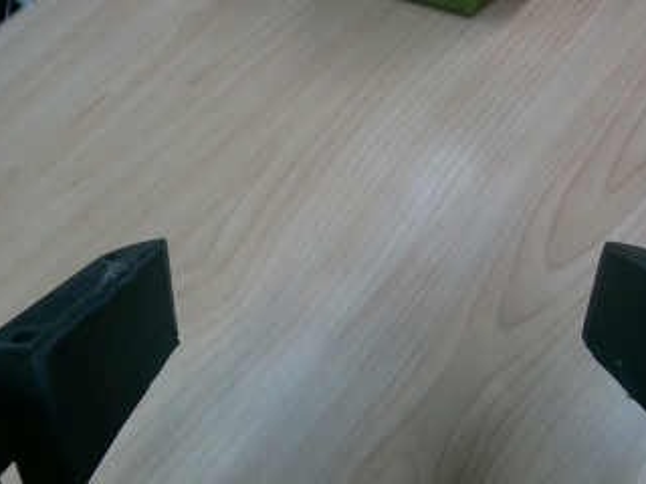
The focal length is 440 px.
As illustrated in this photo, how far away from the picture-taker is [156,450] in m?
0.165

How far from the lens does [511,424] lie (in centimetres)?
13.5

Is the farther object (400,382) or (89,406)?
(400,382)

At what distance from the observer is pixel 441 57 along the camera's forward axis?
220 millimetres

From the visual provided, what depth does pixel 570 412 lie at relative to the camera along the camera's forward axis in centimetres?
13.2

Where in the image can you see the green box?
(453, 5)

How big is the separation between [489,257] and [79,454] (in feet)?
0.464

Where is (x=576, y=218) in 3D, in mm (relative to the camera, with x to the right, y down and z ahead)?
(95, -9, 160)

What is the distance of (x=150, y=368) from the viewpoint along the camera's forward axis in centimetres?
8.1

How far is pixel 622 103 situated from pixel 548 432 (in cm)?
13.7

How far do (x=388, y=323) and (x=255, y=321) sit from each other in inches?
2.14

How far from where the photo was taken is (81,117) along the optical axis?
286 mm

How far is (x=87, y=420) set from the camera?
6.5 centimetres

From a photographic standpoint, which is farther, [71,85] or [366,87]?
[71,85]

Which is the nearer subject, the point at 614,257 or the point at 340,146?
the point at 614,257

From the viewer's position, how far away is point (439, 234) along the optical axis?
17.3 cm

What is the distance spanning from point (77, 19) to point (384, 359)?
368mm

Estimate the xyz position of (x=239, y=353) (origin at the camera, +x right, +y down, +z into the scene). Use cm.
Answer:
(-3.3, 4.4, 17.5)
